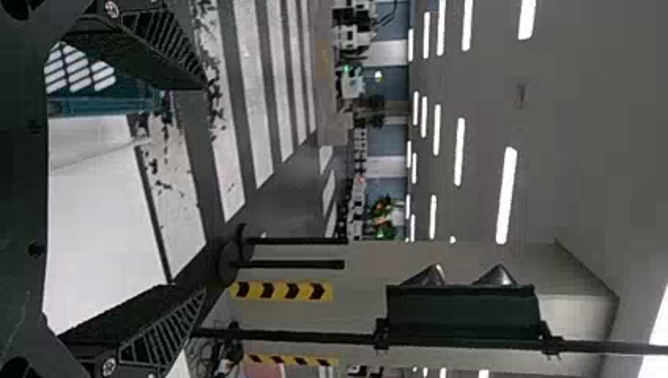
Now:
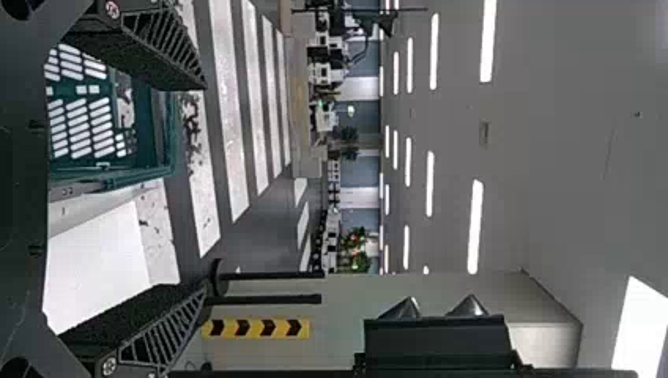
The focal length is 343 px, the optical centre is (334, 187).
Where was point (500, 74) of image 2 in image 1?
[541, 30]
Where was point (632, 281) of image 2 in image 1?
out of view
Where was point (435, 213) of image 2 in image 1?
[464, 182]
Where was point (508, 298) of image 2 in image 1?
[538, 269]
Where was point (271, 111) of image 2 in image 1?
[295, 76]
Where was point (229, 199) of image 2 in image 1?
[253, 165]
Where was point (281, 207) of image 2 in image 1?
[306, 174]
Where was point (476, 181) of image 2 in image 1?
[509, 149]
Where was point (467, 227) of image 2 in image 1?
[497, 196]
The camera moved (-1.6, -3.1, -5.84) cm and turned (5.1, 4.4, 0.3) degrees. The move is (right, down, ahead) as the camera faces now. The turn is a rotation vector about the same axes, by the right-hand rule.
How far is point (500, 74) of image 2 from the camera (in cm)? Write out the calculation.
Same point in image 1: (541, 30)
Lens distortion: small
With the camera's turn undone = (541, 30) rotated by (-5.1, -4.4, -0.3) degrees = (500, 70)
Shift in y = 70 - 74 = -4 px, too small to triangulate
Depth ≈ 346.8 cm
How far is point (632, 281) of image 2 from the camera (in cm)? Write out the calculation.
Same point in image 1: out of view, so can't triangulate
Depth ≈ 192.2 cm
